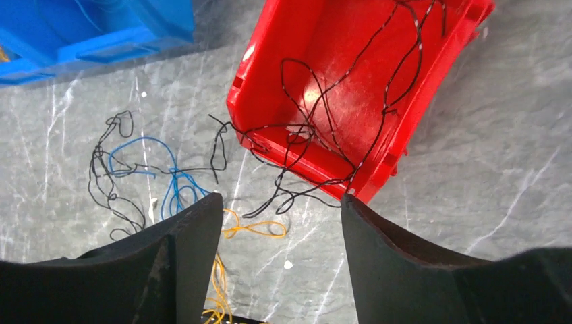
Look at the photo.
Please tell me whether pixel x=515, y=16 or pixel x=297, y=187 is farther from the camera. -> pixel x=297, y=187
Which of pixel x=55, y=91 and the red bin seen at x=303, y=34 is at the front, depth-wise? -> the red bin seen at x=303, y=34
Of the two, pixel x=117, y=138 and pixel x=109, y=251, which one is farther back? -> pixel x=117, y=138
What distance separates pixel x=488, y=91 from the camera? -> around 8.7 inches
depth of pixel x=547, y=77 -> around 8.2 inches
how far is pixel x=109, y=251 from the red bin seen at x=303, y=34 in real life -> around 8.3 inches
